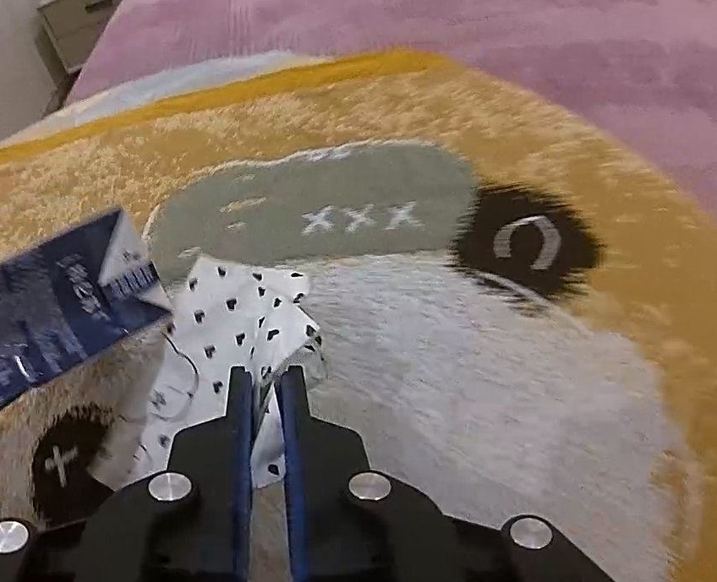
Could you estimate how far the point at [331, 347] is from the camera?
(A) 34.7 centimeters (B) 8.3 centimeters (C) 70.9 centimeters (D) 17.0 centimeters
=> D
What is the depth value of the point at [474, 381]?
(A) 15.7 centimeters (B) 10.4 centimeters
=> A
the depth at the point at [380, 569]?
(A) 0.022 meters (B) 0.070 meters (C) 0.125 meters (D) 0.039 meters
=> B
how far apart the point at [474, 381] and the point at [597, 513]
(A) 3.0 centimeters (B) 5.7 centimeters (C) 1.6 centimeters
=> B
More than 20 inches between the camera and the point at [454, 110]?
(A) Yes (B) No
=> B
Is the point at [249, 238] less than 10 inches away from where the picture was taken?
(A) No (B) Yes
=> B
